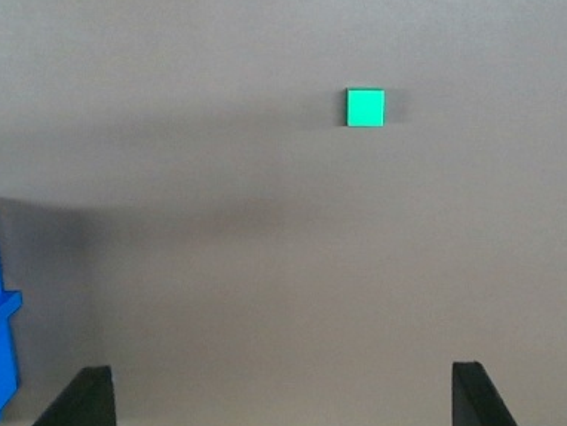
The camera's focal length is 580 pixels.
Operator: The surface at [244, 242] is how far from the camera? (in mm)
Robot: approximately 645 mm
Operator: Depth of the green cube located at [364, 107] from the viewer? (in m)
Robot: approximately 0.549 m
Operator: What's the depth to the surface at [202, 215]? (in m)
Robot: approximately 0.640 m
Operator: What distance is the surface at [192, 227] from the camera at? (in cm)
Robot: approximately 64.5 cm
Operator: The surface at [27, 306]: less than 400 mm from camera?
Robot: nope
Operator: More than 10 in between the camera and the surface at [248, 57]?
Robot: yep
